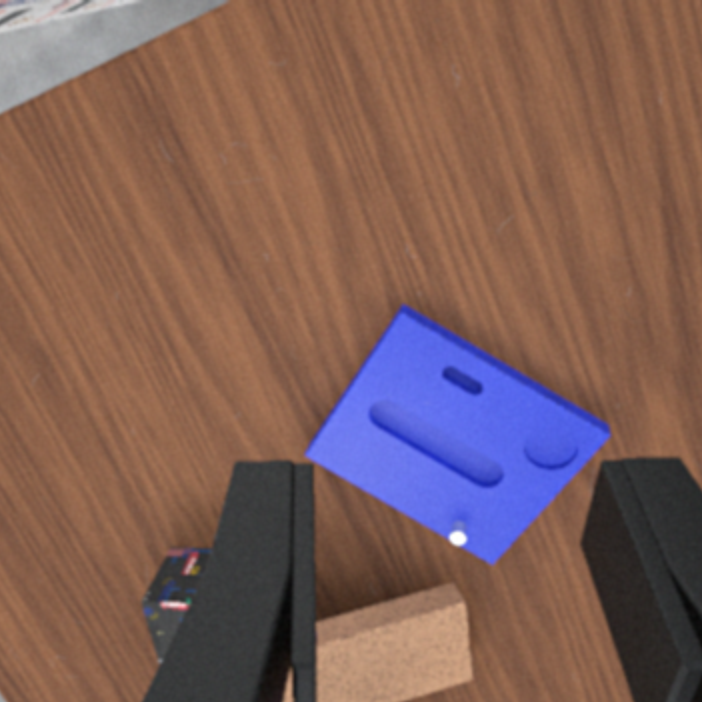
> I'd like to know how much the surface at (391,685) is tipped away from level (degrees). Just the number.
27
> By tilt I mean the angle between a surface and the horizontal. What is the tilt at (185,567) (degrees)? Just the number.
90
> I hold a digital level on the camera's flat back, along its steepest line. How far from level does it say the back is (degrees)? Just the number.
28
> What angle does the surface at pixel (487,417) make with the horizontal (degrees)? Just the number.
0
